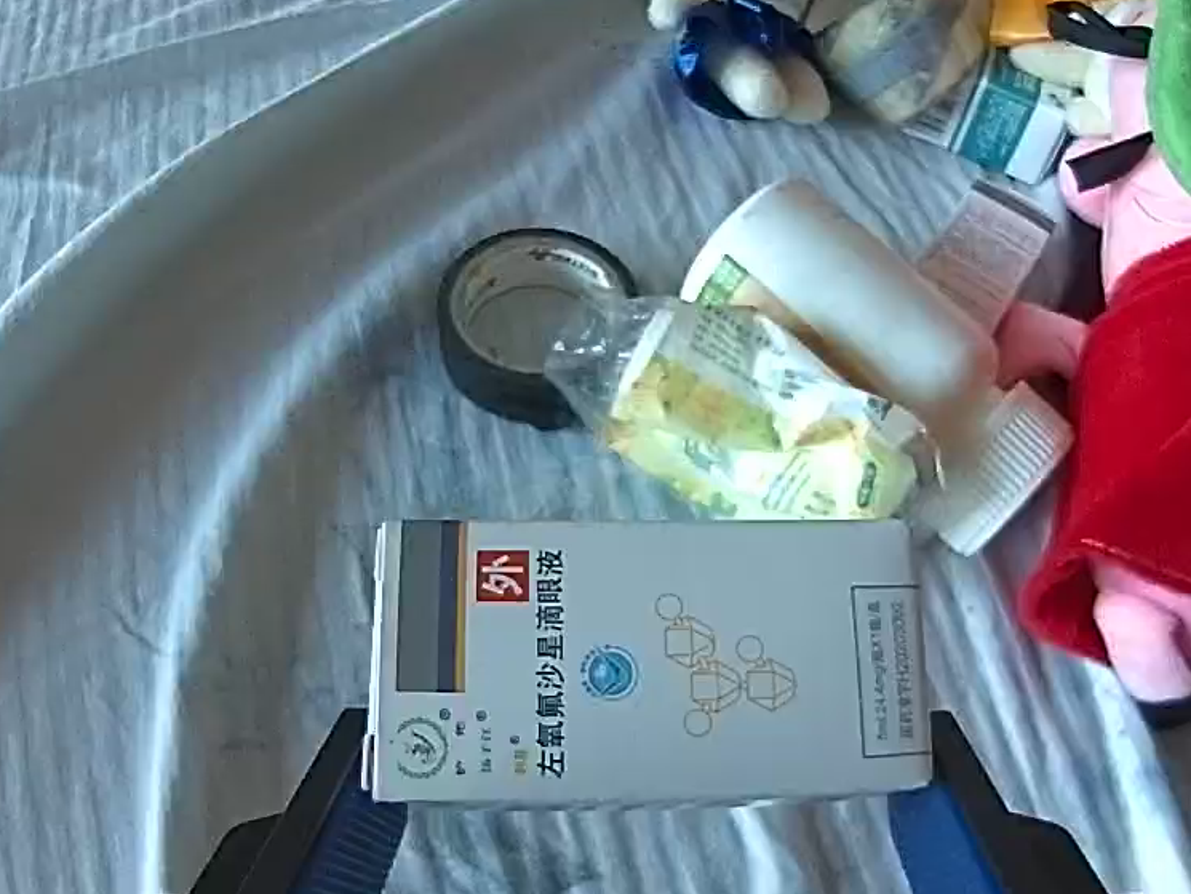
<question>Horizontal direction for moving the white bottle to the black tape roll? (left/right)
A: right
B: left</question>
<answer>B</answer>
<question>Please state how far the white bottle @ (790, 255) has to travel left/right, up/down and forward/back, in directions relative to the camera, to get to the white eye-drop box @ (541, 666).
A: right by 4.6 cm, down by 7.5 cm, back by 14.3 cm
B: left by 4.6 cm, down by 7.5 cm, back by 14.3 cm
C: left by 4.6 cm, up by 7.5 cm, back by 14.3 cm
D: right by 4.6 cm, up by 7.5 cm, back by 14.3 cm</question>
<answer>B</answer>
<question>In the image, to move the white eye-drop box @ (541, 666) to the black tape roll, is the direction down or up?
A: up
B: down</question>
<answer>A</answer>
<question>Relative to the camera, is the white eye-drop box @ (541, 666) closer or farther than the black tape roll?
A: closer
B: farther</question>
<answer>A</answer>
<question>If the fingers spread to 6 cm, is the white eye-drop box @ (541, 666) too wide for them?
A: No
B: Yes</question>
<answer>A</answer>
